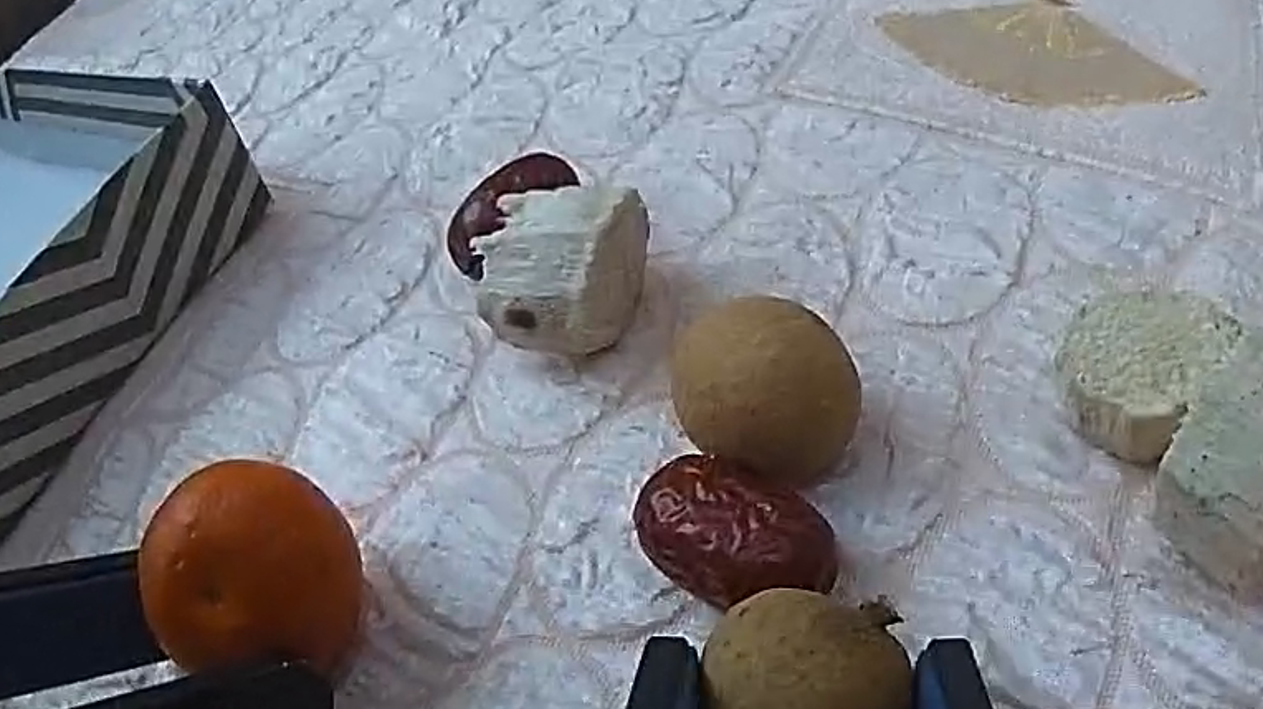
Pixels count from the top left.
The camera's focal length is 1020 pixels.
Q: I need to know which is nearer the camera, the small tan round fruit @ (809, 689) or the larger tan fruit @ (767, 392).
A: the small tan round fruit
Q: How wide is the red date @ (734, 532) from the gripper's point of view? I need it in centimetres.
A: 1.7 cm
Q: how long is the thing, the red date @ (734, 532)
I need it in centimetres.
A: 2.9 cm
